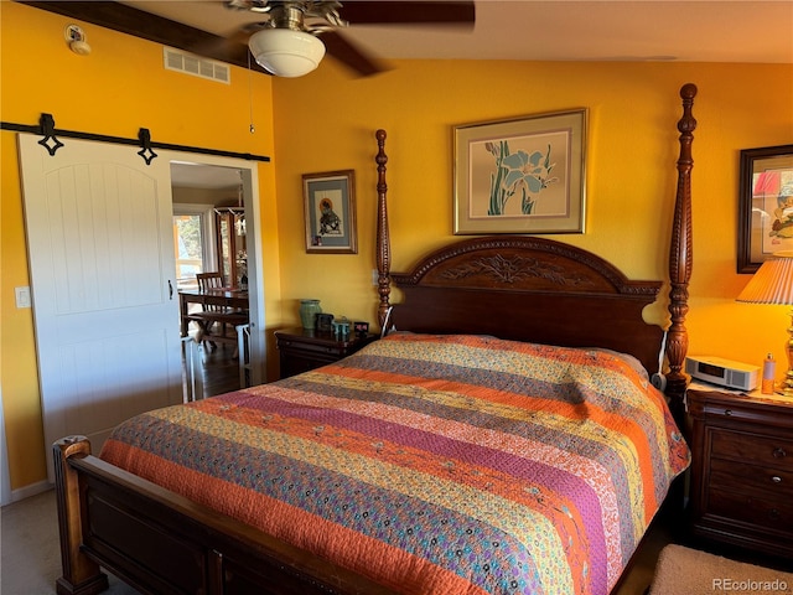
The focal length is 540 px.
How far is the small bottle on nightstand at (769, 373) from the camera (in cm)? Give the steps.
Edges: (770, 353), (767, 394)
Real size ≈ 18.2 cm
Apparent size = √((770 − 767)² + (394 − 353)²) = 41 px
Depth = focal length × real size / apparent size = 540 × 18.2 / 41 = 239.7 cm
